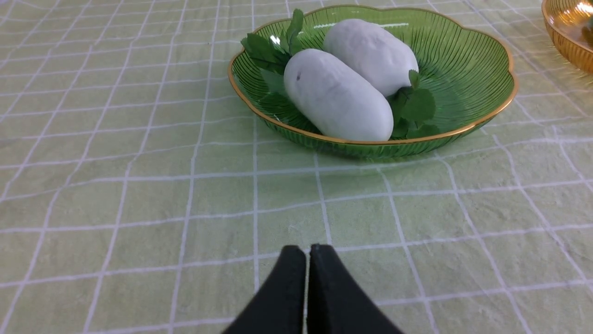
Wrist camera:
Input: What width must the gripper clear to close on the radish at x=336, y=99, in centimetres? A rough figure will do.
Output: 5 centimetres
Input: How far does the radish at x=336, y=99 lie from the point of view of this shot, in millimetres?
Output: 317 millimetres
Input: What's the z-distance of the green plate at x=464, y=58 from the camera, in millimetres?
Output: 410 millimetres
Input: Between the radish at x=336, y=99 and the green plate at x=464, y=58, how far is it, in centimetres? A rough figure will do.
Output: 17 centimetres
